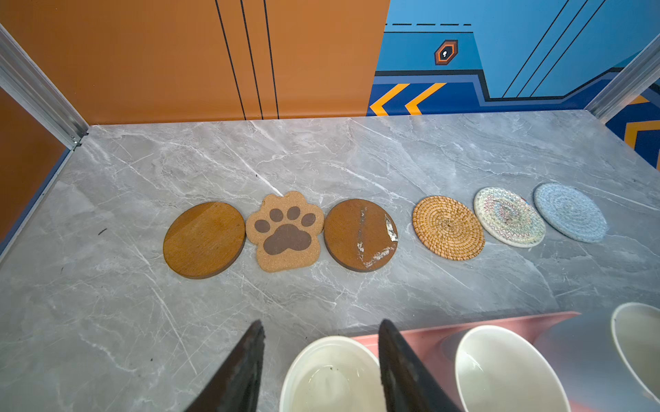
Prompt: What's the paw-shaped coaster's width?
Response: 111 millimetres

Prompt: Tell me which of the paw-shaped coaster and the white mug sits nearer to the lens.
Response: The white mug

